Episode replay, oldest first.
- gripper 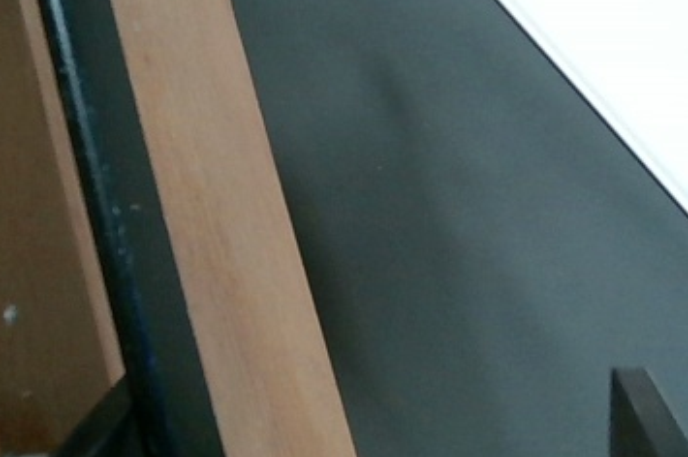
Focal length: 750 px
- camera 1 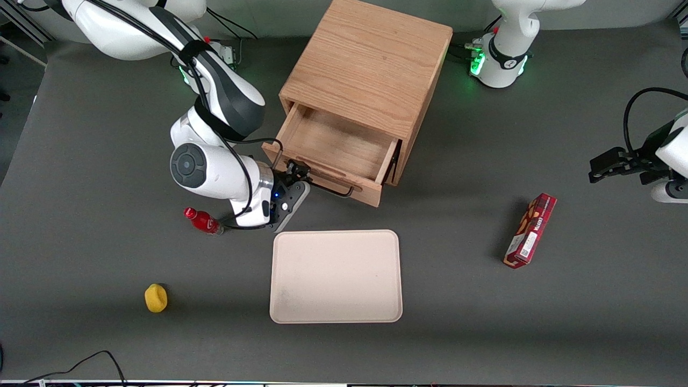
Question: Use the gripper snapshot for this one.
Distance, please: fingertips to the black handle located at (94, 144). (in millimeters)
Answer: Roughly 74 mm.

